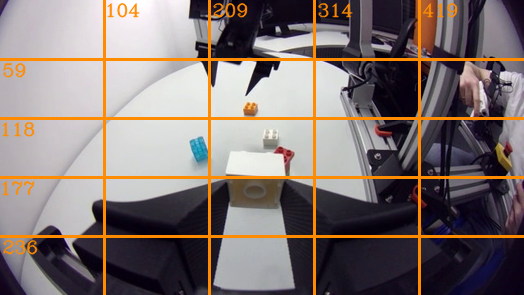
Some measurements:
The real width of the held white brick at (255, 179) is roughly 30mm.
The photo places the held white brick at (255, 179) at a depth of 94mm.
